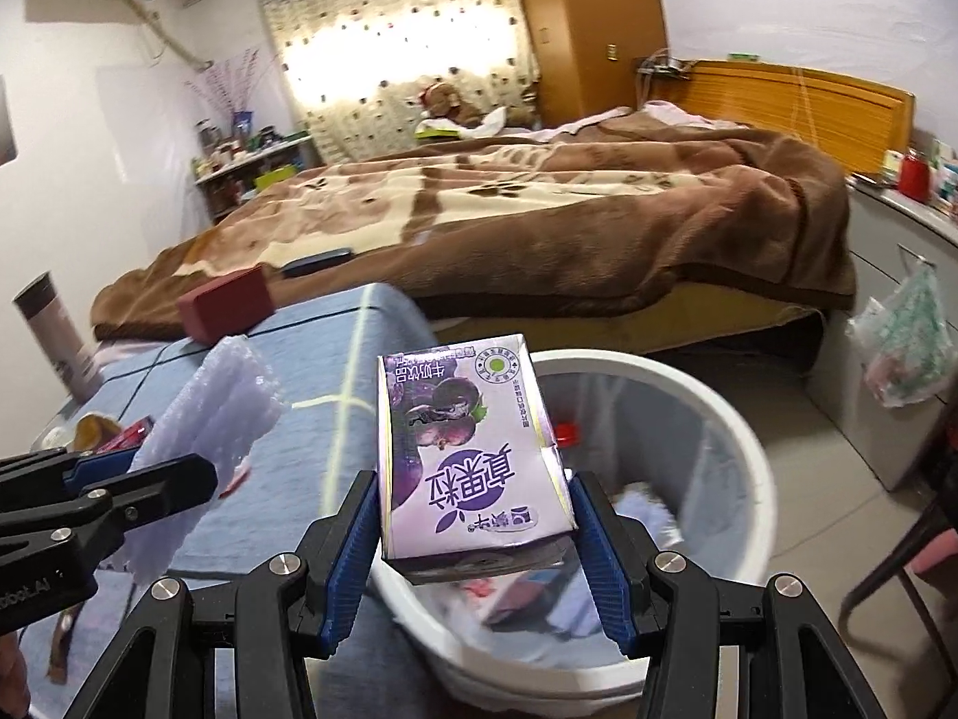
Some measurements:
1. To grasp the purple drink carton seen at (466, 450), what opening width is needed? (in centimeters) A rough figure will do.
5cm.
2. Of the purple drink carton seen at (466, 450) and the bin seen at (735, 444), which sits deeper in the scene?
The bin.
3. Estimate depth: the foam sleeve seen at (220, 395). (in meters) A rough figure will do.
0.13m.
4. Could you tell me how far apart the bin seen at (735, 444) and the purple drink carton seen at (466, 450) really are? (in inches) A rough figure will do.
8in.
